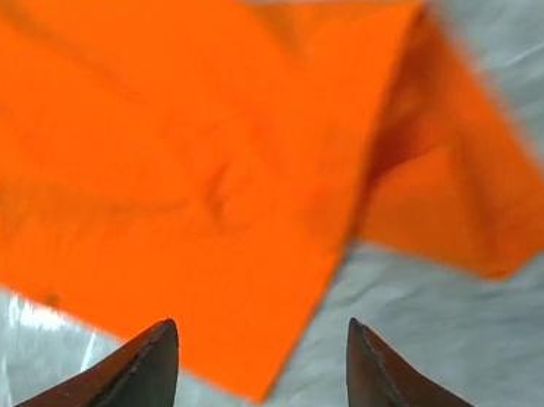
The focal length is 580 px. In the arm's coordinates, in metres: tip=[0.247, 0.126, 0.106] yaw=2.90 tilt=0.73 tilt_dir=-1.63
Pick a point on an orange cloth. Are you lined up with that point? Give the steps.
Orange cloth: pixel (132, 154)
Going straight down, the gripper lands at: (306, 274)
Offset right in the picture ≈ -0.074 m
Offset up in the picture ≈ 0.049 m
Picture right, in the arm's axes = (cos(yaw), sin(yaw)) = (cos(2.90), sin(2.90)) = (-0.971, 0.239)
Picture up, in the arm's axes = (-sin(yaw), cos(yaw)) = (-0.239, -0.971)
Move = offset right × picture right + offset up × picture up = -0.074 × (-0.971, 0.239) + 0.049 × (-0.239, -0.971) = (0.060, -0.065) m
New position = tip + move = (0.247, 0.126) + (0.060, -0.065) = (0.307, 0.061) m
Distance to move = √(0.060² + (-0.065)²) = 0.088 m
Lined up (within 0.02 m)? 0.088 ≥ 0.02, so no
